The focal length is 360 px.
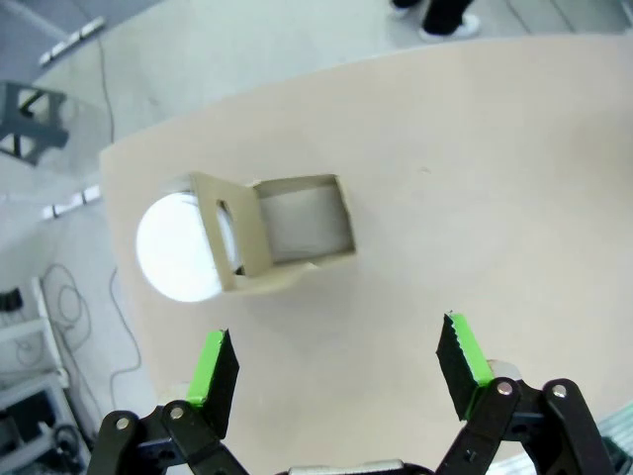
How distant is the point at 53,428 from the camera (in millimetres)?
1346

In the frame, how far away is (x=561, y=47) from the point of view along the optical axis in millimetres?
393

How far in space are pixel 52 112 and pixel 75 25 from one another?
598 mm

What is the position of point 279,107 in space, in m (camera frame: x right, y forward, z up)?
(-0.049, 0.450, 0.179)

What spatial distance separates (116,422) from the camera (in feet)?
0.274

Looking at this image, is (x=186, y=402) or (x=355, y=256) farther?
(x=355, y=256)

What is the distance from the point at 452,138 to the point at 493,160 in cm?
6.1

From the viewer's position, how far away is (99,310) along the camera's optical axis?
148.1 cm

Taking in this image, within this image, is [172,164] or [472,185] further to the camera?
[172,164]

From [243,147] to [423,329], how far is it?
0.330 meters

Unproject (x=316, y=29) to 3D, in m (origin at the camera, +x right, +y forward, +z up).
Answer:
(-0.001, 1.300, 0.880)

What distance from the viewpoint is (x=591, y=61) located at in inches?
15.18

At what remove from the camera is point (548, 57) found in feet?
1.304

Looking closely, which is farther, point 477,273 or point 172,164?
point 172,164

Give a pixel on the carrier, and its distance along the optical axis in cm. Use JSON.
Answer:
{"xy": [288, 233], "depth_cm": 45.0}

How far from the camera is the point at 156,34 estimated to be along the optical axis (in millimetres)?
1400

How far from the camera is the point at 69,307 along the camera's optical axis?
1510 millimetres

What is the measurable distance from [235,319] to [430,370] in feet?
0.868
